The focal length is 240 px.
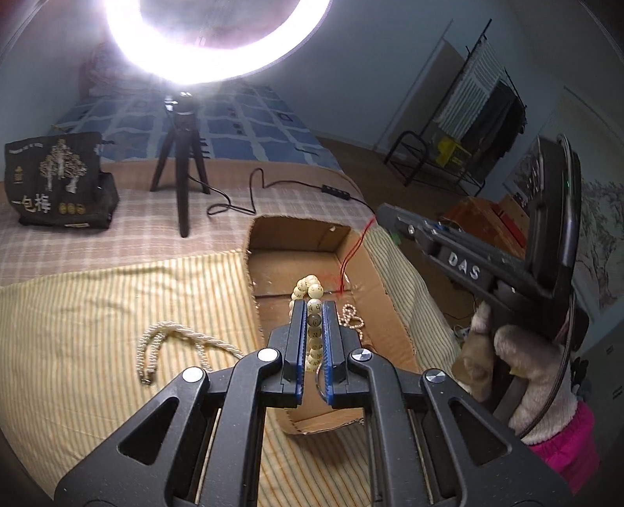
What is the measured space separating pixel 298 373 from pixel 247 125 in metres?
0.801

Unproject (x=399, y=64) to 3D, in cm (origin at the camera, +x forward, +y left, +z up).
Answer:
(139.4, -69.9, 149.6)

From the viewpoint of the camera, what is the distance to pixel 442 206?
1856 millimetres

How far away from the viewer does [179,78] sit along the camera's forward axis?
194 millimetres

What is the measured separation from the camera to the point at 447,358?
35.8cm

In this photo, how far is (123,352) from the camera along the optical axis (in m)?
0.188

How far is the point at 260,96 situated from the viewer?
100.4 cm

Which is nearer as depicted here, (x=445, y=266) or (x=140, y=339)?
(x=445, y=266)

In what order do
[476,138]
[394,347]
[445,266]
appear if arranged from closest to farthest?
1. [445,266]
2. [394,347]
3. [476,138]

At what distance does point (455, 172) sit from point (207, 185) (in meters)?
2.363

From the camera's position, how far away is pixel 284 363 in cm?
7.7

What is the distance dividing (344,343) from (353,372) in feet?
0.050

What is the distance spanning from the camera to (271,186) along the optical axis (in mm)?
483

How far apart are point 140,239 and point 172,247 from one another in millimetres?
54

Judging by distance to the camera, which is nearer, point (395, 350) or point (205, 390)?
point (205, 390)

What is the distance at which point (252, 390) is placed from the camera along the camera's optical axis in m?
0.061

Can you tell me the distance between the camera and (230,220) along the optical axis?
0.381 metres

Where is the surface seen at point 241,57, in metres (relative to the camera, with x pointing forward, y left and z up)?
(0.207, 0.084, 0.232)

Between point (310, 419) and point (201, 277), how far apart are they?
21.9cm

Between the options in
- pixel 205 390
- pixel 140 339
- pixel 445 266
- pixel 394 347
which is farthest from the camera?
pixel 394 347

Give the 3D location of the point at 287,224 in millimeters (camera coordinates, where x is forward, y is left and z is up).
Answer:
(339, 34, 41)

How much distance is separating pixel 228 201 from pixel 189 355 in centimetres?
27.4
